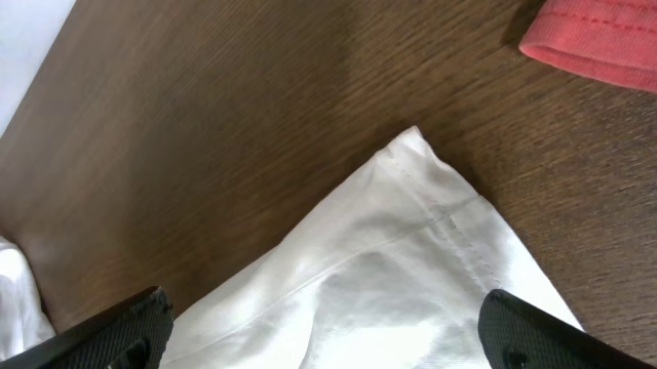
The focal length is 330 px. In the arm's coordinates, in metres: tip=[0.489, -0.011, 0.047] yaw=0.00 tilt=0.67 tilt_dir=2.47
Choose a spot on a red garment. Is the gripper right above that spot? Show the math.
Red garment: pixel (591, 36)
Spot straight below the gripper: (392, 263)
Error right in the picture ≈ 0.063 m
Error up in the picture ≈ 0.077 m
Picture right, in the arm's axes = (cos(yaw), sin(yaw)) = (cos(0.00), sin(0.00)) = (1.000, 0.000)
Picture up, in the arm's axes = (-sin(yaw), cos(yaw)) = (0.000, 1.000)
Move = error right * picture right + error up * picture up = 0.063 * (1.000, 0.000) + 0.077 * (0.000, 1.000) = (0.063, 0.077) m
New position = tip + move = (0.489, -0.011) + (0.063, 0.077) = (0.552, 0.066) m
Distance to move = sqrt(0.063^2 + 0.077^2) = 0.099 m
Lined up (within 0.02 m)? 0.099 >= 0.02, so no
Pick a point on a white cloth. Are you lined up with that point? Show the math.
White cloth: pixel (359, 297)
Spot straight below the gripper: (392, 263)
Error right in the picture ≈ -0.016 m
Error up in the picture ≈ -0.018 m
Picture right, in the arm's axes = (cos(yaw), sin(yaw)) = (cos(0.00), sin(0.00)) = (1.000, 0.000)
Picture up, in the arm's axes = (-sin(yaw), cos(yaw)) = (0.000, 1.000)
Move = error right * picture right + error up * picture up = -0.016 * (1.000, 0.000) + (-0.018) * (0.000, 1.000) = (-0.016, -0.018) m
New position = tip + move = (0.489, -0.011) + (-0.016, -0.018) = (0.473, -0.029) m
Distance to move = sqrt((-0.016)^2 + (-0.018)^2) = 0.024 m
Lined up (within 0.02 m)? 0.024 >= 0.02, so no
